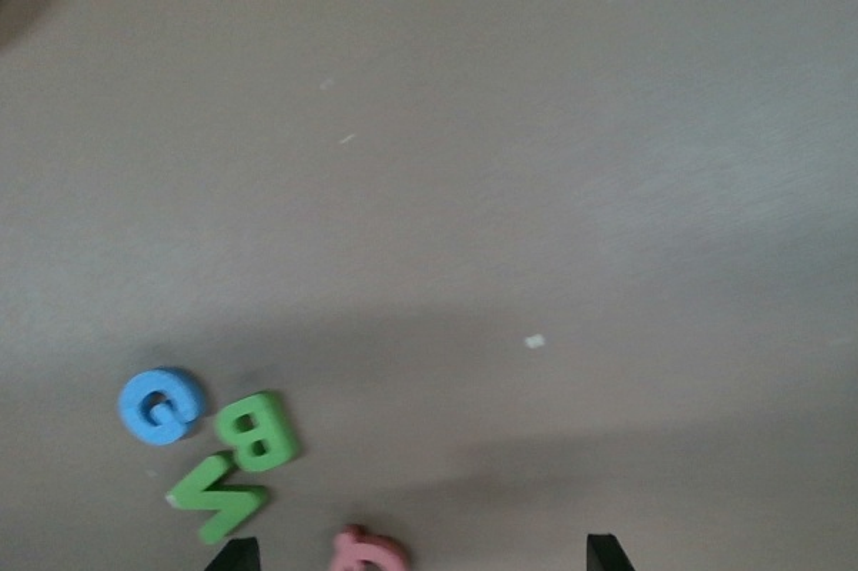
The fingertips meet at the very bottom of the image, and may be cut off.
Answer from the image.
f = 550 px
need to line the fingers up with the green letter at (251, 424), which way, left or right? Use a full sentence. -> With the gripper as reference, the green letter at (251, 424) sits to the left.
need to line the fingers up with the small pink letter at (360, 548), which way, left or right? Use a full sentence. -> With the gripper as reference, the small pink letter at (360, 548) sits to the left.
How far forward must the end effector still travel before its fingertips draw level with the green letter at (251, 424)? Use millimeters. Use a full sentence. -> The axial distance from the jaws to the green letter at (251, 424) is 71mm.
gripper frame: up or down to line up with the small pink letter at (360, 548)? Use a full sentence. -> In gripper coordinates, pointing straight at the small pink letter at (360, 548) requires the gripper to move down.
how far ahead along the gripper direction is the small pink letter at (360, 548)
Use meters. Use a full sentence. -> Projected onto the approach axis, the distance from the fingertips to the small pink letter at (360, 548) comes to 0.062m.
